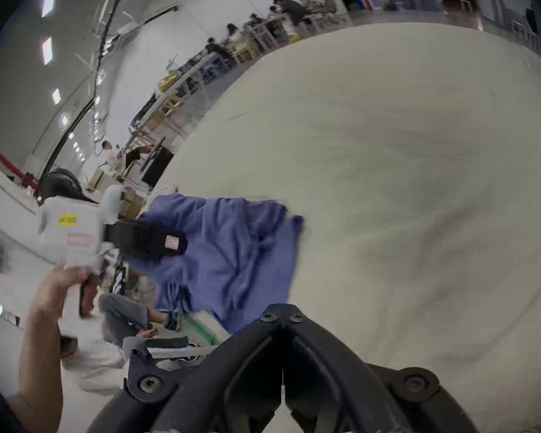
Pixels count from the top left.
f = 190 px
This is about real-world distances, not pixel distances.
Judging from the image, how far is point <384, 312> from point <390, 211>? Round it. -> 5 inches
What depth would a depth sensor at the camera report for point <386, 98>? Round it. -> 12 inches
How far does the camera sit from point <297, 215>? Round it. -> 11 inches
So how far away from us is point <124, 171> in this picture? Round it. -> 127 inches
